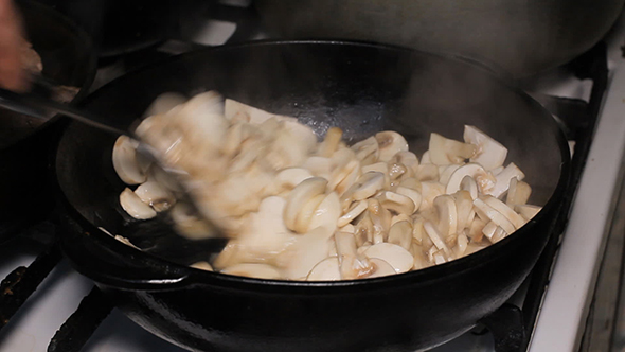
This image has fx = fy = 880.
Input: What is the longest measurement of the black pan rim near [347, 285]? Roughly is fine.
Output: 23 cm
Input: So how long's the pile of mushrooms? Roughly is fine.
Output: 26 cm
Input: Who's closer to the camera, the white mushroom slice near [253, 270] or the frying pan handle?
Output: the frying pan handle
